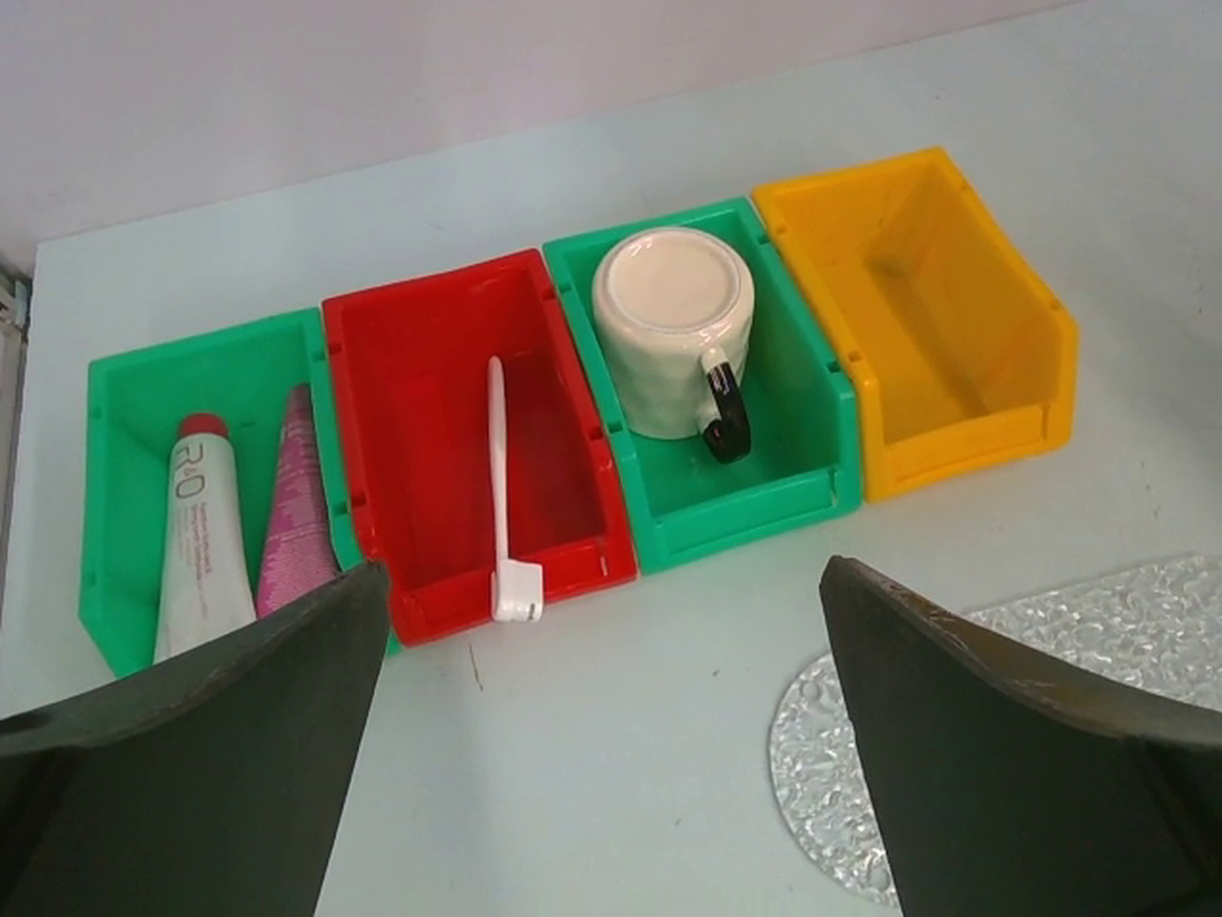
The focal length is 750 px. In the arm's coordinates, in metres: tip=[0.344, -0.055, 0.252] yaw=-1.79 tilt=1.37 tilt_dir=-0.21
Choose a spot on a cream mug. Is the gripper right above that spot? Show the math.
Cream mug: pixel (673, 287)
Spot straight below the gripper: (643, 736)
Gap right in the picture ≈ 0.023 m
Gap up in the picture ≈ 0.209 m
Picture right, in the arm's axes = (cos(yaw), sin(yaw)) = (cos(-1.79), sin(-1.79)) = (-0.217, -0.976)
Picture up, in the arm's axes = (-sin(yaw), cos(yaw)) = (0.976, -0.217)
Move = gap right × picture right + gap up × picture up = 0.023 × (-0.217, -0.976) + 0.209 × (0.976, -0.217) = (0.199, -0.068) m
Goal = tip + move = (0.344, -0.055) + (0.199, -0.068) = (0.543, -0.123) m
Distance to move = √(0.199² + (-0.068)²) = 0.210 m
Lined up (within 0.02 m)? 0.210 ≥ 0.02, so no
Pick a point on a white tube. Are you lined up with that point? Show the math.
White tube: pixel (205, 587)
Spot straight below the gripper: (643, 736)
Gap right in the picture ≈ -0.211 m
Gap up in the picture ≈ 0.064 m
Picture right, in the arm's axes = (cos(yaw), sin(yaw)) = (cos(-1.79), sin(-1.79)) = (-0.217, -0.976)
Picture up, in the arm's axes = (-sin(yaw), cos(yaw)) = (0.976, -0.217)
Move = gap right × picture right + gap up × picture up = -0.211 × (-0.217, -0.976) + 0.064 × (0.976, -0.217) = (0.108, 0.192) m
Goal = tip + move = (0.344, -0.055) + (0.108, 0.192) = (0.452, 0.137) m
Distance to move = √(0.108² + 0.192²) = 0.220 m
Lined up (within 0.02 m)? 0.220 ≥ 0.02, so no
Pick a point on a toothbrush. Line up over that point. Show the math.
Toothbrush: pixel (516, 581)
Spot straight below the gripper: (643, 736)
Gap right in the picture ≈ -0.056 m
Gap up in the picture ≈ 0.062 m
Picture right, in the arm's axes = (cos(yaw), sin(yaw)) = (cos(-1.79), sin(-1.79)) = (-0.217, -0.976)
Picture up, in the arm's axes = (-sin(yaw), cos(yaw)) = (0.976, -0.217)
Move = gap right × picture right + gap up × picture up = -0.056 × (-0.217, -0.976) + 0.062 × (0.976, -0.217) = (0.073, 0.041) m
Goal = tip + move = (0.344, -0.055) + (0.073, 0.041) = (0.417, -0.014) m
Distance to move = √(0.073² + 0.041²) = 0.084 m
Lined up to begin with (within 0.02 m)? 0.084 ≥ 0.02, so no
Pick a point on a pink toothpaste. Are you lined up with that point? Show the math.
Pink toothpaste: pixel (298, 558)
Spot straight below the gripper: (643, 736)
Gap right in the picture ≈ -0.168 m
Gap up in the picture ≈ 0.078 m
Picture right, in the arm's axes = (cos(yaw), sin(yaw)) = (cos(-1.79), sin(-1.79)) = (-0.217, -0.976)
Picture up, in the arm's axes = (-sin(yaw), cos(yaw)) = (0.976, -0.217)
Move = gap right × picture right + gap up × picture up = -0.168 × (-0.217, -0.976) + 0.078 × (0.976, -0.217) = (0.113, 0.147) m
Goal = tip + move = (0.344, -0.055) + (0.113, 0.147) = (0.457, 0.092) m
Distance to move = √(0.113² + 0.147²) = 0.185 m
Lined up (within 0.02 m)? 0.185 ≥ 0.02, so no
